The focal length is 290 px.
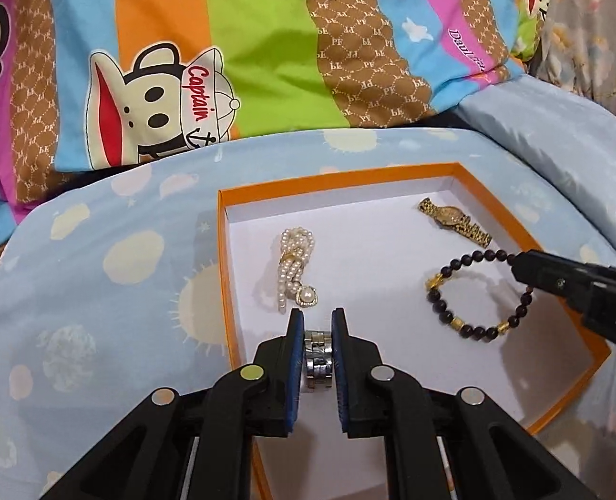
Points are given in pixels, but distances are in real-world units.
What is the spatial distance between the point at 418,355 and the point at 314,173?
0.599 feet

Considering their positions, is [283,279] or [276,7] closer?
[283,279]

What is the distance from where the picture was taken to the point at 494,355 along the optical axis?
143mm

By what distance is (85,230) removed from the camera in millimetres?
207

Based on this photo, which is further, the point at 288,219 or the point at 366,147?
the point at 366,147

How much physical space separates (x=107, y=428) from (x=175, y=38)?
0.42 meters

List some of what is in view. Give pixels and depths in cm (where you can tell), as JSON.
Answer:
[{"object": "sheet", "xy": [93, 312], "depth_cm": 15.8}, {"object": "tray", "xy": [574, 388]}, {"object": "gold watch", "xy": [454, 222], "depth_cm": 21.0}, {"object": "blanket", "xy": [260, 26], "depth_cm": 31.1}, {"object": "bracelet", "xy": [479, 295]}]

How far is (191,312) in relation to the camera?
0.543 ft

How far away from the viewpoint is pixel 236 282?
18.1cm

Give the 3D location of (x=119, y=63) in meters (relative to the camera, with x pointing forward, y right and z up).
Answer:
(0.252, -0.235, 0.227)

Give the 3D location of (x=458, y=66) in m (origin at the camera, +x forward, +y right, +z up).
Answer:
(0.392, 0.263, 0.321)

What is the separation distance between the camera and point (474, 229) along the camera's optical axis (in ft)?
0.68

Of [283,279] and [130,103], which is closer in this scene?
[283,279]

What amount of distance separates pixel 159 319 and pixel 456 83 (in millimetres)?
510

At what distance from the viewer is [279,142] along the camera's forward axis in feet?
0.96

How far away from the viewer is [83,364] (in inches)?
5.24

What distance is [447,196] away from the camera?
9.52 inches

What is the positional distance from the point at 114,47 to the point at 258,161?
0.26 meters
